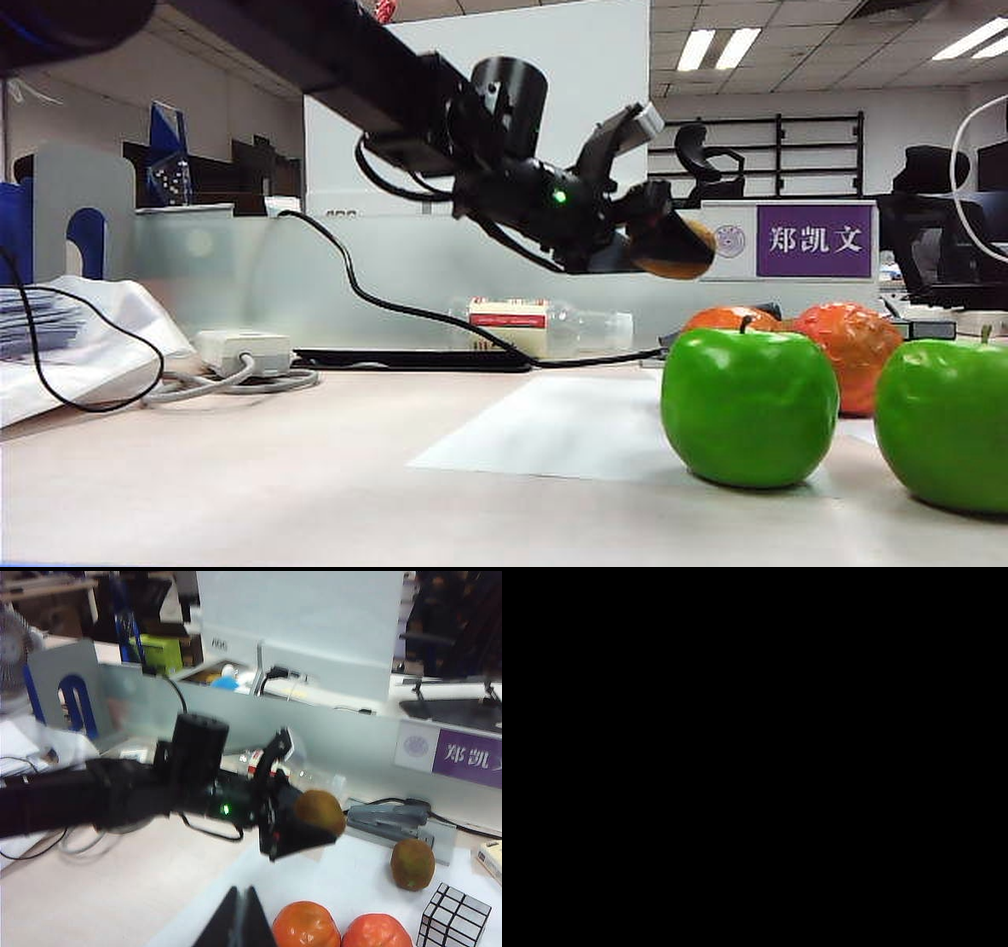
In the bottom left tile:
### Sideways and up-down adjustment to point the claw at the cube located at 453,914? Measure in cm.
19.9 centimeters to the right and 30.6 centimeters down to line up with the cube located at 453,914.

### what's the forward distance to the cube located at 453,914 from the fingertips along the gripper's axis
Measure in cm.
About 20.8 centimeters along the axis.

